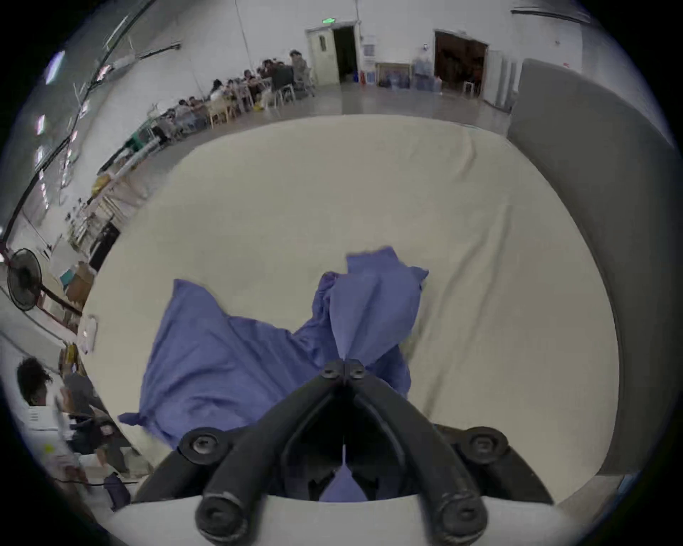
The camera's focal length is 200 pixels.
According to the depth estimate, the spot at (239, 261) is 393 mm from the camera.
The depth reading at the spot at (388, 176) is 485 mm.
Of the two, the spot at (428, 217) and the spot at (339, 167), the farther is the spot at (339, 167).
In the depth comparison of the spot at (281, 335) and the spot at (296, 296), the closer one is the spot at (281, 335).
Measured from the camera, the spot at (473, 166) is 495 mm away.
